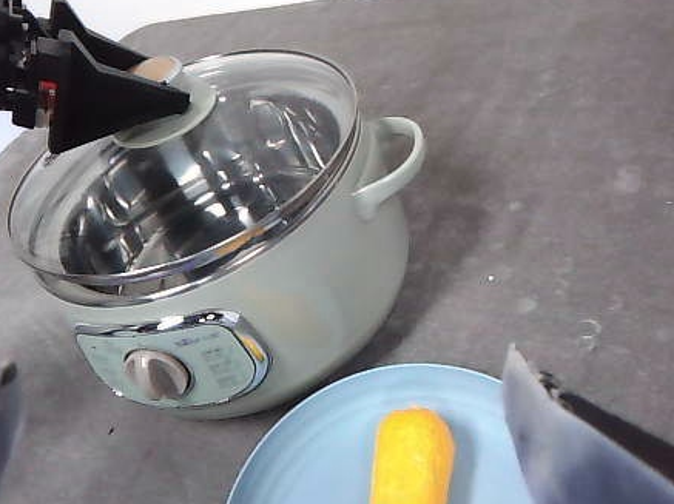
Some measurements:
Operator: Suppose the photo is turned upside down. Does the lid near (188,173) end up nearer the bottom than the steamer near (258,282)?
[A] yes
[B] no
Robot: A
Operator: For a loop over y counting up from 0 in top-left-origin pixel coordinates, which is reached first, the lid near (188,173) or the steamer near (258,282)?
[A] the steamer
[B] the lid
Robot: B
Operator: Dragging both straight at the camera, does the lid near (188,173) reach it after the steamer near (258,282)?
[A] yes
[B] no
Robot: A
